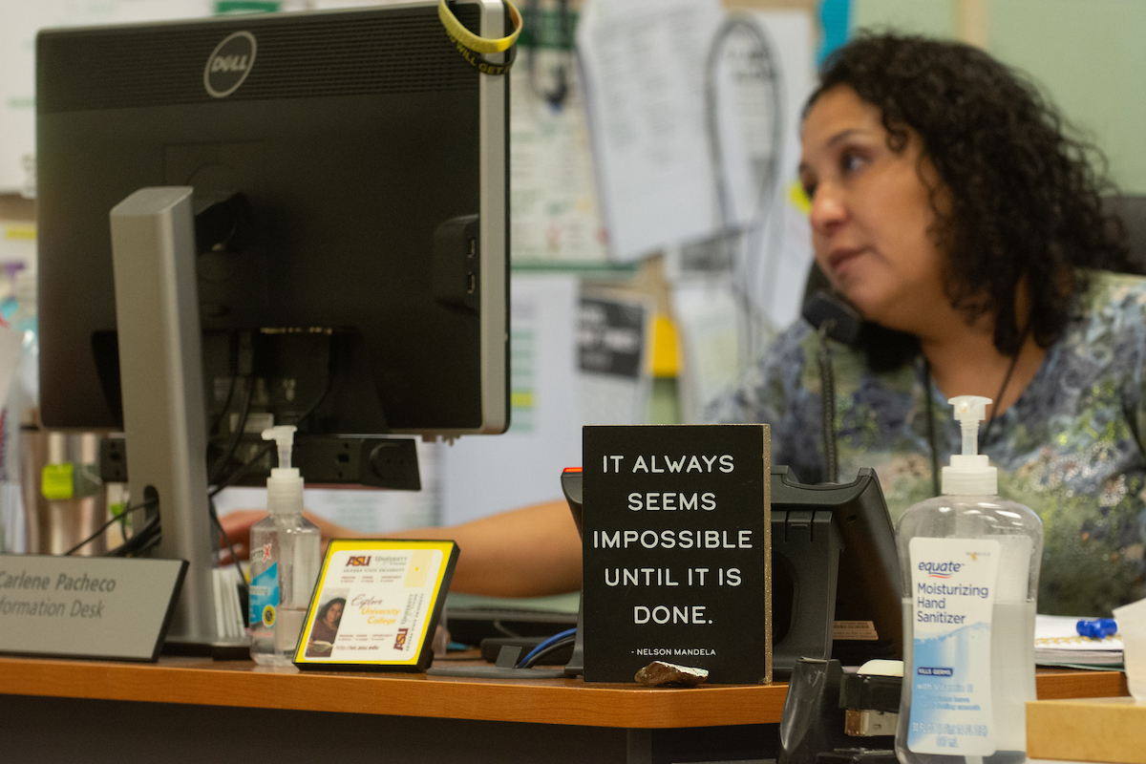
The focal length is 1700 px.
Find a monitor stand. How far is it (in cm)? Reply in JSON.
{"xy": [166, 392], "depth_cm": 129.9}
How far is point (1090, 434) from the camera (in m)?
1.757
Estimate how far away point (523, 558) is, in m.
1.612
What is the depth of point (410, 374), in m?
1.324
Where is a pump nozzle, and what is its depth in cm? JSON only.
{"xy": [969, 459], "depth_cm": 104.5}
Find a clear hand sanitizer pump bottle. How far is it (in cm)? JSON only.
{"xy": [282, 561], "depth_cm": 125.2}
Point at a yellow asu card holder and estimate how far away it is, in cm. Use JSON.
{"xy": [376, 604], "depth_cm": 121.3}
